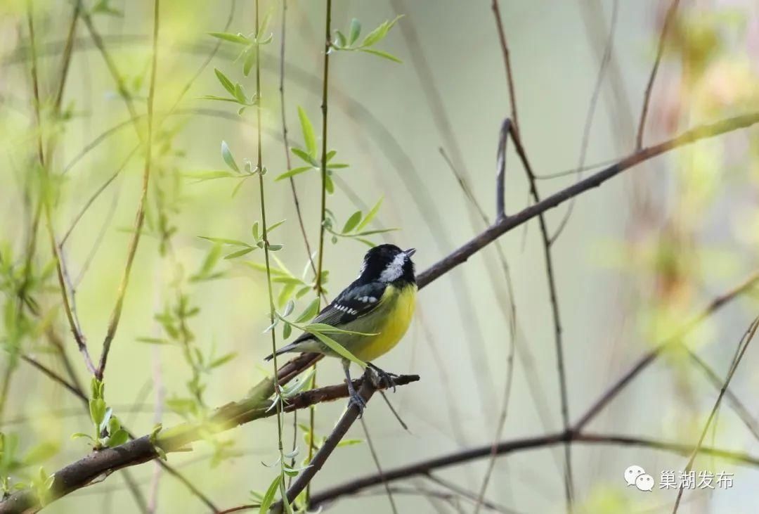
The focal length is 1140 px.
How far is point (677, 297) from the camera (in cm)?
60.0
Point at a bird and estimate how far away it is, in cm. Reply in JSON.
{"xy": [367, 313], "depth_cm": 64.1}
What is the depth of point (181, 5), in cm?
51.5
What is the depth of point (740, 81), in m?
0.592
